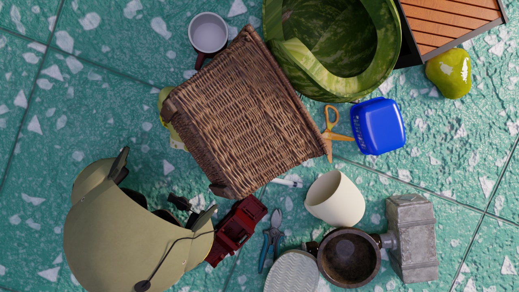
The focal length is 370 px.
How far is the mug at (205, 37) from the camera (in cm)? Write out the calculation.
Edge pixels: (199, 13), (199, 70)
Real size ≈ 10.8 cm
Size in the image = 70 − 13 = 57 px
Depth = focal length × real size ÷ size in the image = 370 × 10.8 ÷ 57 = 70.1 cm
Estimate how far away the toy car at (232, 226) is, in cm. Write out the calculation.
Edge pixels: (259, 200), (207, 262)
Real size ≈ 16.7 cm
Size in the image = √((259 − 207)² + (262 − 200)²) = 81 px
Depth = focal length × real size ÷ size in the image = 370 × 16.7 ÷ 81 = 76.3 cm
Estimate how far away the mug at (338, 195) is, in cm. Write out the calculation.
Edge pixels: (314, 180), (358, 222)
Real size ≈ 12.5 cm
Size in the image = √((358 − 314)² + (222 − 180)²) = 61 px
Depth = focal length × real size ÷ size in the image = 370 × 12.5 ÷ 61 = 75.8 cm
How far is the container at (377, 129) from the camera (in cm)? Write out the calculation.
Edge pixels: (369, 99), (386, 152)
Real size ≈ 11.5 cm
Size in the image = √((386 − 369)² + (152 − 99)²) = 56 px
Depth = focal length × real size ÷ size in the image = 370 × 11.5 ÷ 56 = 76.0 cm
